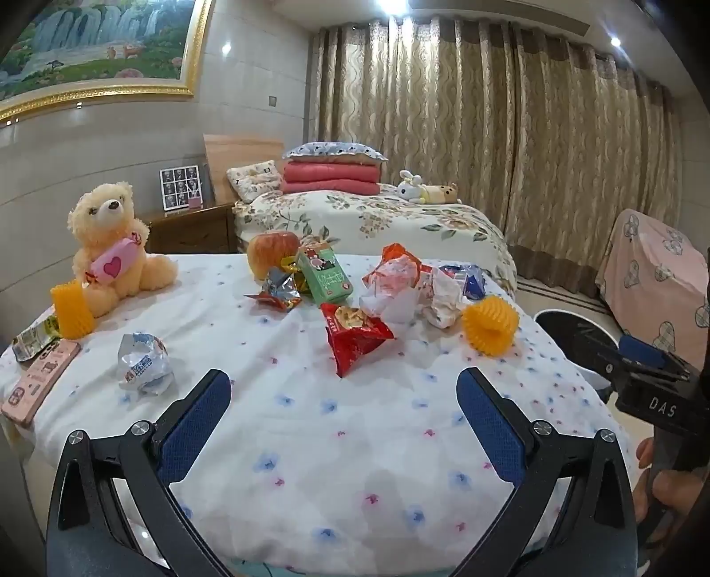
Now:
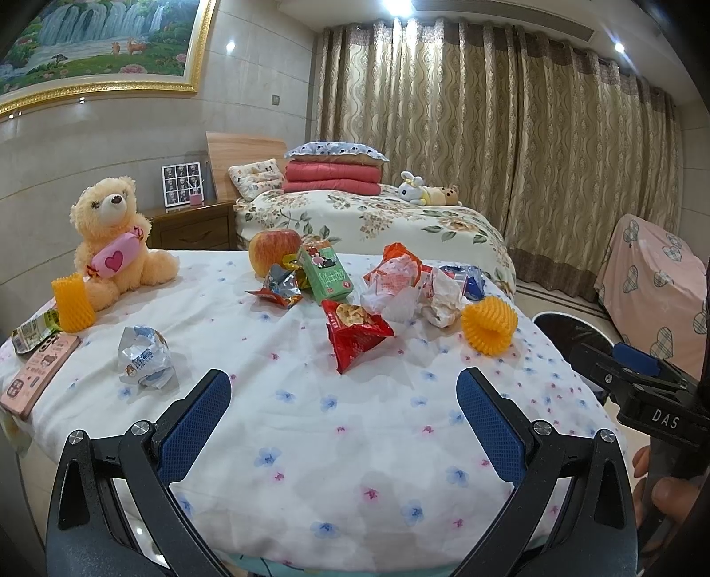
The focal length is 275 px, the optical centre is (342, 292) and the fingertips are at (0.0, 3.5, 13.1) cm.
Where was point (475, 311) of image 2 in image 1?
[475, 311]
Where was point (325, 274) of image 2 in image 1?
[324, 276]
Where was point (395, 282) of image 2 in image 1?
[394, 283]
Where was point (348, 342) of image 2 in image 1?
[347, 345]
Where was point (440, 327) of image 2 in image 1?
[441, 328]
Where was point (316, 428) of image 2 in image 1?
[316, 432]
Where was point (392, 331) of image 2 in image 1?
[391, 334]
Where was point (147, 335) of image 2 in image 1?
[146, 342]
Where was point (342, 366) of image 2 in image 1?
[342, 369]
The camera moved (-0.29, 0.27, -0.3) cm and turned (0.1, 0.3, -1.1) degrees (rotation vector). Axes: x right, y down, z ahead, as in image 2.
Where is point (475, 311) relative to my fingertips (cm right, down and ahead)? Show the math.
Same point in image 1: (475, 311)
Lens distortion: small
Without the rotation = (475, 311) rotated by (-0.1, -0.3, 1.1) degrees = (473, 314)
Shift in y = 314 - 311 = 3 px, too small to triangulate
Depth by eye ≈ 28.1 cm
Right of the camera ≈ 14.9 cm
Down from the camera ≈ 2.2 cm
Offset = (right, down, depth) - fingertips = (14.9, 2.2, 28.1) - (0.0, 3.5, 13.1) = (14.9, -1.3, 15.0) cm
Between the fingers? no
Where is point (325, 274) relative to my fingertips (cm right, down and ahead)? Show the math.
Same point in image 1: (324, 276)
Lens distortion: small
Without the rotation = (324, 276) rotated by (-0.1, -0.3, 1.1) degrees = (323, 276)
Shift in x = 323 - 325 = -2 px, too small to triangulate
Depth by eye ≈ 36.8 cm
Right of the camera = (x - centre x) * depth / focal length = (325 - 342) * 36.8 / 275 = -2.3 cm
Down from the camera = (y - centre y) * depth / focal length = (274 - 292) * 36.8 / 275 = -2.4 cm
Offset = (right, down, depth) - fingertips = (-2.3, -2.4, 36.8) - (0.0, 3.5, 13.1) = (-2.3, -5.9, 23.7) cm
Between the fingers? no
